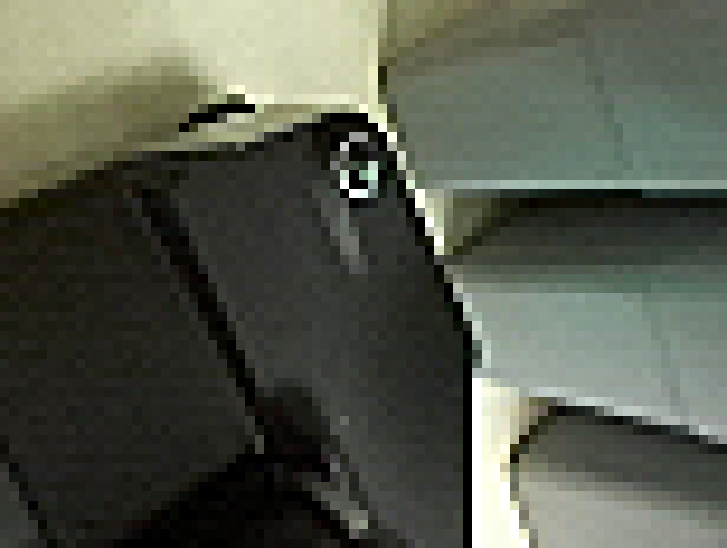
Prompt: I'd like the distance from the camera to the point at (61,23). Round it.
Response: 86 cm

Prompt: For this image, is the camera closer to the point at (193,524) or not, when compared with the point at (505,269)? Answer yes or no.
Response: Yes

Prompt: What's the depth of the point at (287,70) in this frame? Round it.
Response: 105 cm

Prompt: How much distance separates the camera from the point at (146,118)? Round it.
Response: 93 cm

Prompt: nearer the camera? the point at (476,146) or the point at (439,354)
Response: The point at (439,354)

